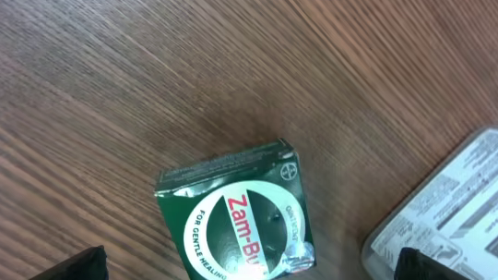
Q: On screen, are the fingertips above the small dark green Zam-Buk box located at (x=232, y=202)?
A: No.
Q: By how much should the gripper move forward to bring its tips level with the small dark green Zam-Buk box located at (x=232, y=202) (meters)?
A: 0.035 meters.
